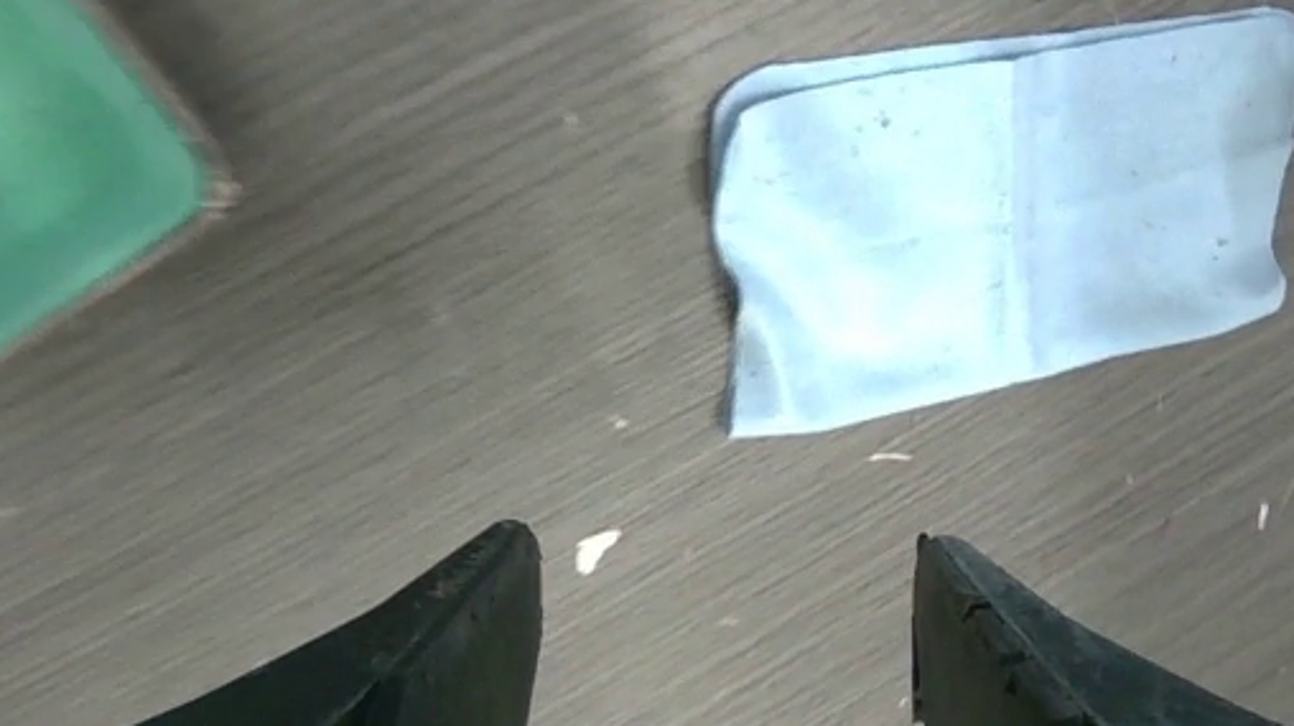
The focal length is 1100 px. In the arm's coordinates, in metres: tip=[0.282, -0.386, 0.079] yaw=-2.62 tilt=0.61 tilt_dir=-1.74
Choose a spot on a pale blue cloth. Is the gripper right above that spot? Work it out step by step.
Pale blue cloth: at (999, 197)
Going straight down, the gripper lands at: (590, 394)
Offset right in the image ≈ 0.082 m
Offset up in the image ≈ 0.030 m
Image right, in the arm's axes = (cos(yaw), sin(yaw)) = (cos(-2.62), sin(-2.62)) = (-0.867, -0.498)
Image up, in the arm's axes = (-sin(yaw), cos(yaw)) = (0.498, -0.867)
Move = offset right × image right + offset up × image up = 0.082 × (-0.867, -0.498) + 0.030 × (0.498, -0.867) = (-0.056, -0.067) m
New position = tip + move = (0.282, -0.386) + (-0.056, -0.067) = (0.226, -0.453) m
Length of the move = √((-0.056)² + (-0.067)²) = 0.087 m
Lined up (within 0.02 m)? 0.087 ≥ 0.02, so no
